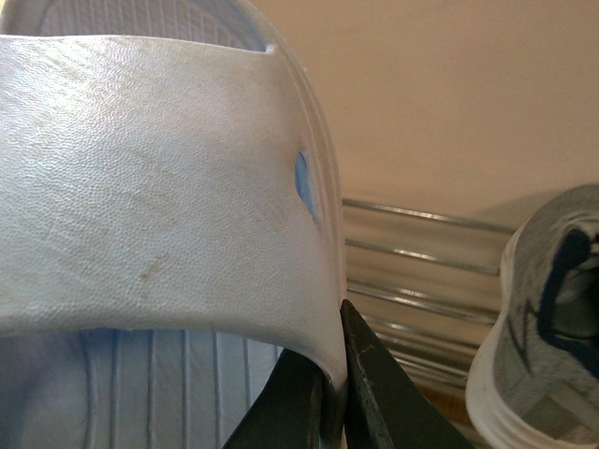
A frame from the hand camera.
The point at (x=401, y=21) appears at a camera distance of 0.317 m.
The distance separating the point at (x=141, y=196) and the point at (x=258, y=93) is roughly 0.038 m.
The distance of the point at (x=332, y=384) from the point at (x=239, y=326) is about 0.025 m.
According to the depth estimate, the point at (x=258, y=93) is 0.084 m from the camera.
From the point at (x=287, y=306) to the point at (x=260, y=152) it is 0.031 m.
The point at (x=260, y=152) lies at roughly 0.074 m from the camera.
